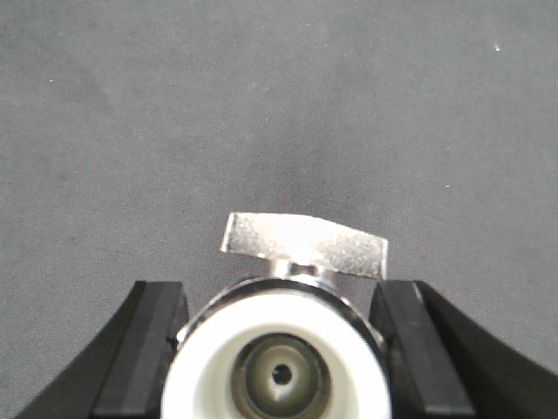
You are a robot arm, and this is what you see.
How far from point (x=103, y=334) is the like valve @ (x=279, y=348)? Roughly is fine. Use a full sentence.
The actual distance between the like valve @ (x=279, y=348) and point (x=103, y=334) is close to 44 millimetres.

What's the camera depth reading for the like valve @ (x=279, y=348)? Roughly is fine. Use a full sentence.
The like valve @ (x=279, y=348) appears at a camera distance of 113 millimetres.

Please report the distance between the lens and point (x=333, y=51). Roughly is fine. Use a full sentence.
Point (x=333, y=51) is at a depth of 594 millimetres.

